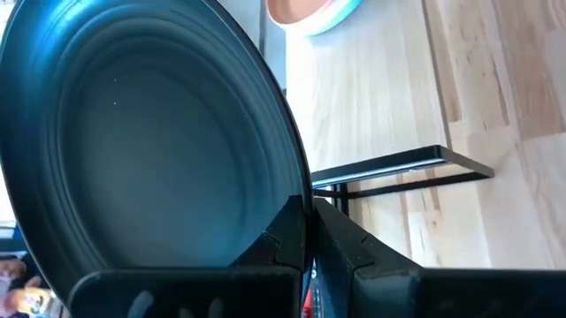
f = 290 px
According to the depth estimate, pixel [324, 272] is 0.082 m from the camera.
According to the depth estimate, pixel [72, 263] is 0.161 m from the camera.
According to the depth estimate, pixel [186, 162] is 0.144 m from the camera.
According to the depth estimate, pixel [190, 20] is 0.110 m from the camera.
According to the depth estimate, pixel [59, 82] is 0.149 m from the camera.
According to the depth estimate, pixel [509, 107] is 0.335 m from the camera.
